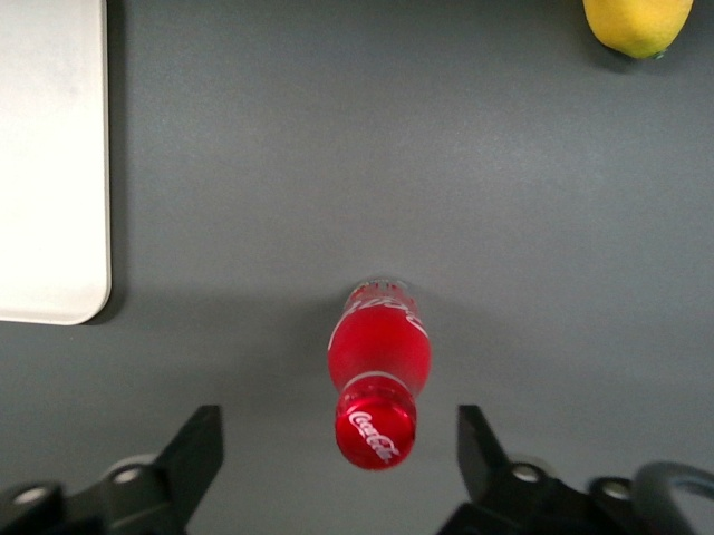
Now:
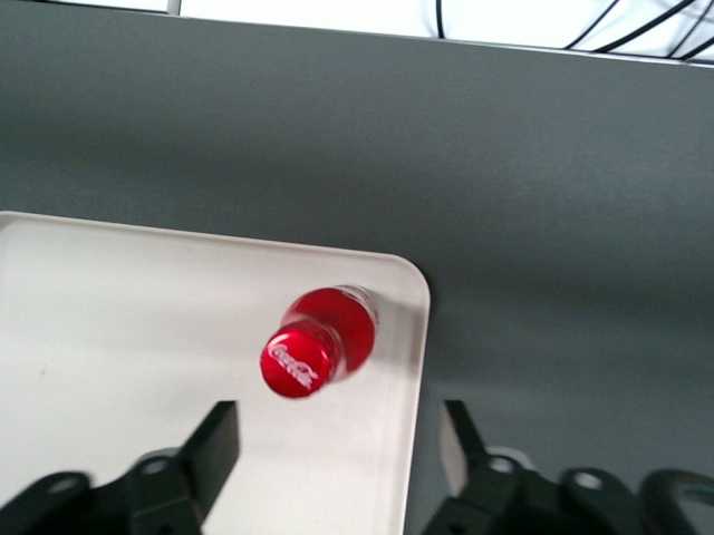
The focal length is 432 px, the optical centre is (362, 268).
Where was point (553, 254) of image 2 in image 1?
out of view
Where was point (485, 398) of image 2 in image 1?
[184, 112]
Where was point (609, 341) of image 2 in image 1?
[313, 38]
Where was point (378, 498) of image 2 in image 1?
[84, 229]
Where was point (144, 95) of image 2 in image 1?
out of view
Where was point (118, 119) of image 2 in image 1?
out of view
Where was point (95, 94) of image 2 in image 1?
out of view
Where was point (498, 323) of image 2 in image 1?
[189, 26]
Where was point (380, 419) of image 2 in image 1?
[76, 144]
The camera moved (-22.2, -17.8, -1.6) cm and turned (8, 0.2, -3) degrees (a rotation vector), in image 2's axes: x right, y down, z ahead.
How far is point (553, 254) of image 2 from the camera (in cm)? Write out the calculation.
Same point in image 1: out of view, so can't triangulate
Depth ≈ 33.8 cm
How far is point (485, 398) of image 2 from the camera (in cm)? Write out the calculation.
Same point in image 1: (184, 112)
Lens distortion: small
Without the rotation = (184, 112) rotated by (-8, -0.2, 3) degrees = (196, 168)
Parallax in x = 196 - 485 = -289 px
Pixels from centre = 196 - 362 = -166 px
Depth = (focal length · move right - pixels from centre · move ahead) / parallax = (432 · (-22.2) - (-166) · (-1.6)) / (-289) = (-9590.4 - 265.6) / (-289) = -9856 / (-289) = 34.1 cm
